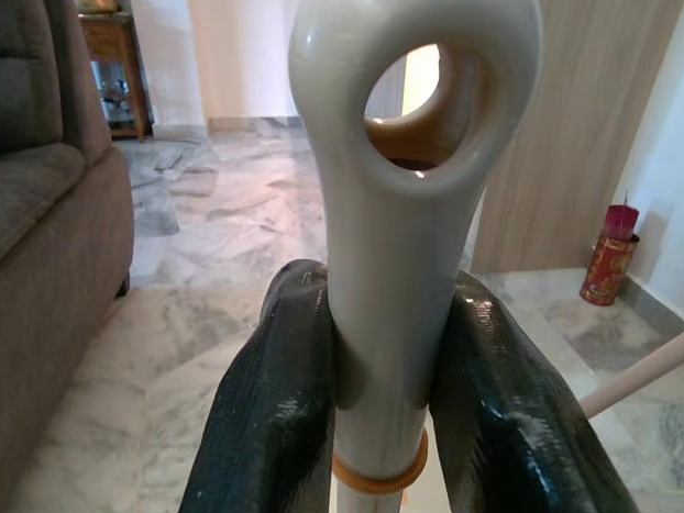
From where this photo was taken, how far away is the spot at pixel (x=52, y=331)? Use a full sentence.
Looking through the camera, the spot at pixel (x=52, y=331) is about 834 millimeters away.
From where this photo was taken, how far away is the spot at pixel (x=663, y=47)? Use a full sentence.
Looking through the camera, the spot at pixel (x=663, y=47) is about 1204 millimeters away.
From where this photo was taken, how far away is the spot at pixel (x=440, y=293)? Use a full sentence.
Looking through the camera, the spot at pixel (x=440, y=293) is about 68 millimeters away.
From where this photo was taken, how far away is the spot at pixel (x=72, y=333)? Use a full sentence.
Looking through the camera, the spot at pixel (x=72, y=333) is about 894 millimeters away.
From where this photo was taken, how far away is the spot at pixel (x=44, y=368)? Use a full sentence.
Looking through the camera, the spot at pixel (x=44, y=368) is about 812 millimeters away.
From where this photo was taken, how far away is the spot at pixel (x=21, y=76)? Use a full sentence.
Looking through the camera, the spot at pixel (x=21, y=76) is about 847 millimeters away.
